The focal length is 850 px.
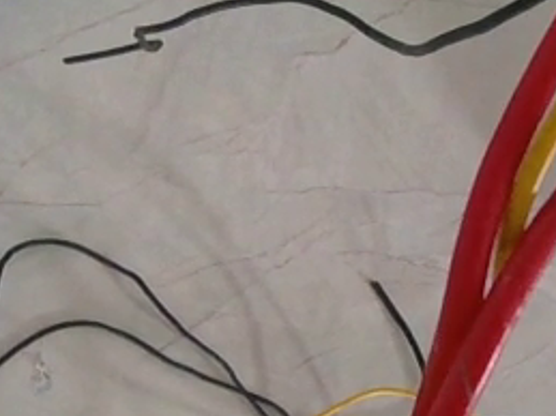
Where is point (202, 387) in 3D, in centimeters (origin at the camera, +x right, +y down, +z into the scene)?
(-2.3, 5.7, 27.5)

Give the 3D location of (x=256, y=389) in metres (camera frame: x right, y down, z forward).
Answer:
(-0.006, 0.060, 0.283)

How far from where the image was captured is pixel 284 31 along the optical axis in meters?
0.310

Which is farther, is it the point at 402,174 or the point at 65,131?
the point at 402,174

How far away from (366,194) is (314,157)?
0.96 inches

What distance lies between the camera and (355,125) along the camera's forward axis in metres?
0.316

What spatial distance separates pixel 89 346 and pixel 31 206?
0.045m

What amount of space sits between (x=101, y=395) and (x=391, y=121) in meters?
0.146

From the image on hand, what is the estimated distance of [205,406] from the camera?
275mm

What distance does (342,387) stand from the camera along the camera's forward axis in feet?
0.974

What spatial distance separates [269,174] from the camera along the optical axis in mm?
298

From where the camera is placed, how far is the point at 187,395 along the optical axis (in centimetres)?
27.3

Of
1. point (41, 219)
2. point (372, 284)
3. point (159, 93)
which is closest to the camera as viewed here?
point (41, 219)

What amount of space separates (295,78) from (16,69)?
9.5 cm

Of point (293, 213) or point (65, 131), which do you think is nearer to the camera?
point (65, 131)

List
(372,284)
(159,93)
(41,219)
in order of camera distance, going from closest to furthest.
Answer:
(41,219) → (159,93) → (372,284)

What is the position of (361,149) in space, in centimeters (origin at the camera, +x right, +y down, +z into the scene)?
(3.2, -2.2, 31.6)

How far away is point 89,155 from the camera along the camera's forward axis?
0.272 m

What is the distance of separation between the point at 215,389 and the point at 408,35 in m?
0.157

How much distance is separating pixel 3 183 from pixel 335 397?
12.9 cm

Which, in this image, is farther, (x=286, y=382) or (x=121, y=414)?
(x=286, y=382)

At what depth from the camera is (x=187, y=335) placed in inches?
10.88

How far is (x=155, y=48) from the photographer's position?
287mm
